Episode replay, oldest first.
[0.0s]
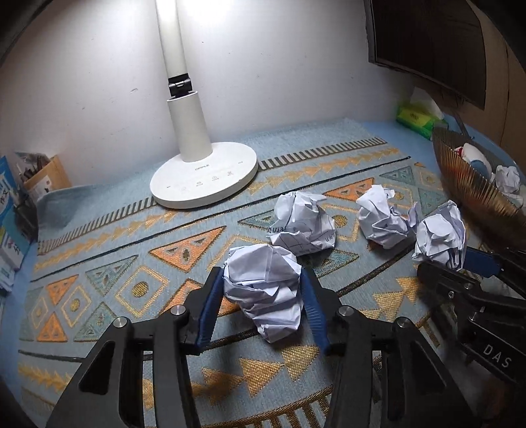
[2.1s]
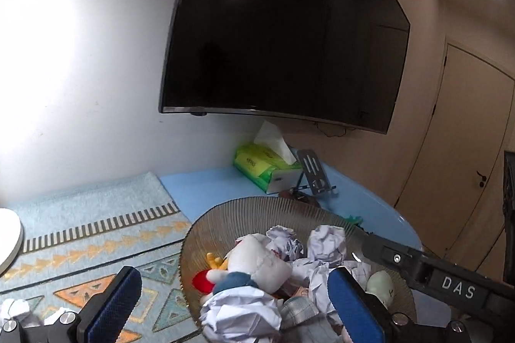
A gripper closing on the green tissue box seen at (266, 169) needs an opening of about 8cm.
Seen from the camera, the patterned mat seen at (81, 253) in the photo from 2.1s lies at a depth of 25cm.
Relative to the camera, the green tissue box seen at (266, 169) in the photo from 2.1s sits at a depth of 46cm.
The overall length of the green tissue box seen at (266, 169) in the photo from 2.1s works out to 15cm.
